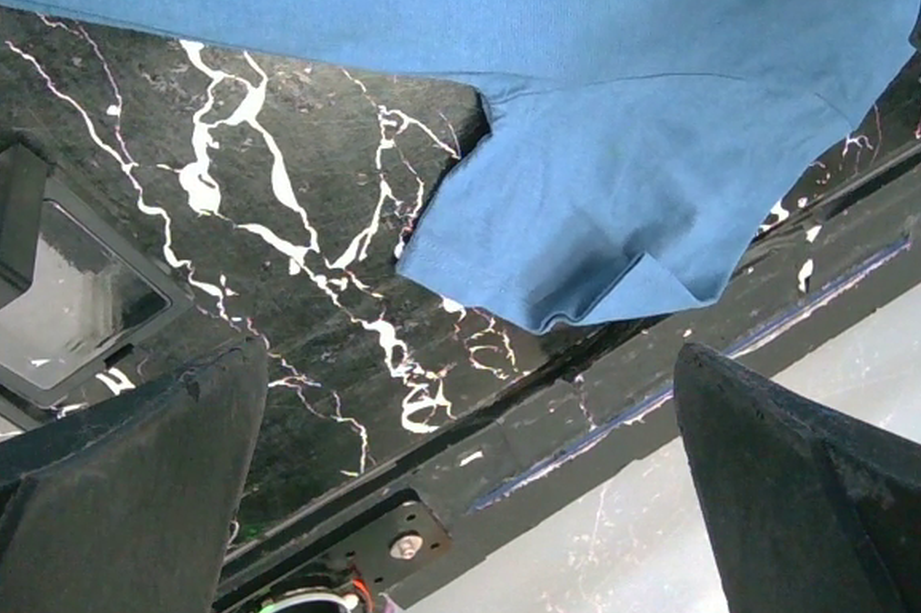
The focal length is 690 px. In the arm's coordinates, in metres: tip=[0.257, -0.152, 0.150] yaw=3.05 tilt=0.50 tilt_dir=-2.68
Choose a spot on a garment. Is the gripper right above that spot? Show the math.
Garment: pixel (671, 19)
Where the gripper would land: (316, 126)
Offset right in the image ≈ 0.141 m
Offset up in the image ≈ 0.025 m
Image right, in the arm's axes = (cos(yaw), sin(yaw)) = (cos(3.05), sin(3.05)) = (-0.996, 0.091)
Image up, in the arm's axes = (-sin(yaw), cos(yaw)) = (-0.091, -0.996)
Move = offset right · image right + offset up · image up = 0.141 · (-0.996, 0.091) + 0.025 · (-0.091, -0.996) = (-0.143, -0.012) m
Target = tip + move = (0.257, -0.152) + (-0.143, -0.012) = (0.114, -0.164) m
Length of the move = √((-0.143)² + (-0.012)²) = 0.144 m
Lined up (within 0.02 m)? 0.144 ≥ 0.02, so no
